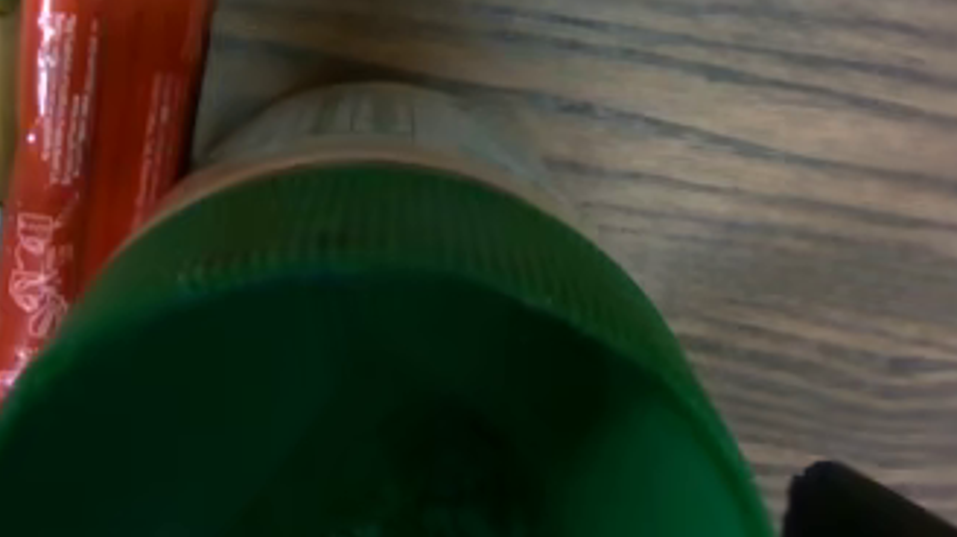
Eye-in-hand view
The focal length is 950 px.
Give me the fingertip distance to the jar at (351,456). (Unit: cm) 3.0 cm.
